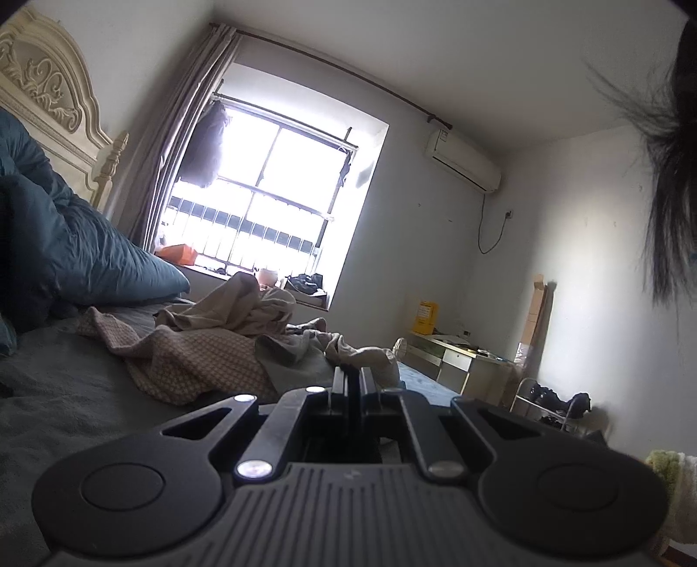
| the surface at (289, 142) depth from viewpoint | 2776 millimeters. |
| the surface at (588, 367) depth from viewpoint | 1779 millimeters. |
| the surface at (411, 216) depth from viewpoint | 2820 millimeters. |
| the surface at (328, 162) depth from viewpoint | 2917 millimeters. |
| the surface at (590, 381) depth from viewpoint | 1735 millimeters. |
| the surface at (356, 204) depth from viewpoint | 2705 millimeters. |
